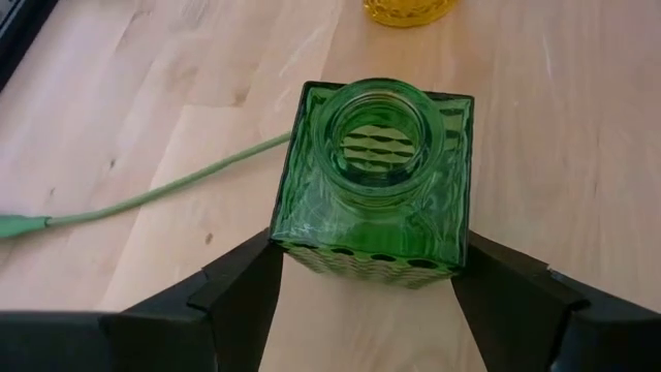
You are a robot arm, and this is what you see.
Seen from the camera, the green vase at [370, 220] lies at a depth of 0.082 m.
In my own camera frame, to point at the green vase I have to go up.
